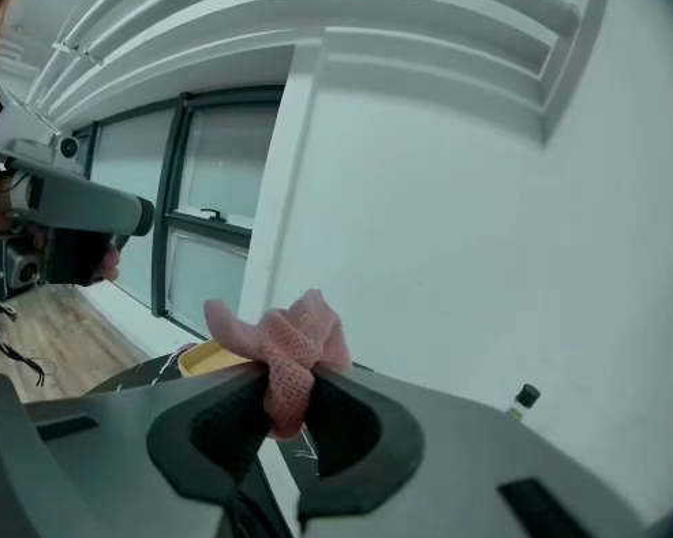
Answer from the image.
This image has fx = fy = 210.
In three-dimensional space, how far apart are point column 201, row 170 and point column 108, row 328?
1.403 metres
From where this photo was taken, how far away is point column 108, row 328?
0.940 metres
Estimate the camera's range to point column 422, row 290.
0.745 metres
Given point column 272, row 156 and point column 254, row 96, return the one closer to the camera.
Point column 272, row 156
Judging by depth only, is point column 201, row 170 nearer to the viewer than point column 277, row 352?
No
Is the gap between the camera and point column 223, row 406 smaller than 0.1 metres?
Yes
